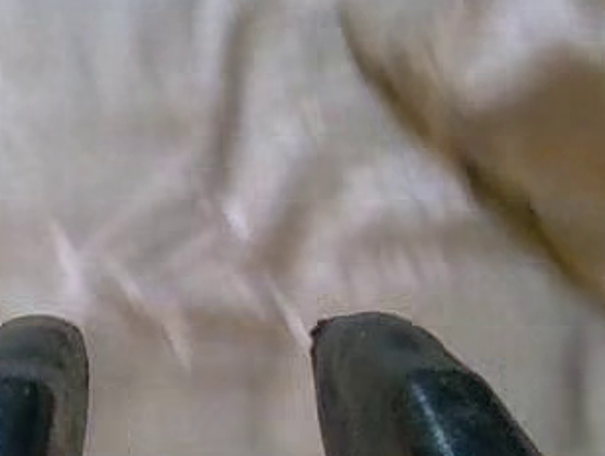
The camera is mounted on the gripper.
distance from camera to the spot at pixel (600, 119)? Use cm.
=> Approximately 34.4 centimetres
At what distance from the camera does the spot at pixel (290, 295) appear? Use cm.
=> Approximately 35.4 centimetres
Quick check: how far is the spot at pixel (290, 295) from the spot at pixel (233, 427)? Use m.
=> Approximately 0.069 metres
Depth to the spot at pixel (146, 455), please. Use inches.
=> Approximately 11.7 inches
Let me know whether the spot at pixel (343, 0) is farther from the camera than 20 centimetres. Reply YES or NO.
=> YES
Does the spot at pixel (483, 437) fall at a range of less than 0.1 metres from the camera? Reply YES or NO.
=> YES
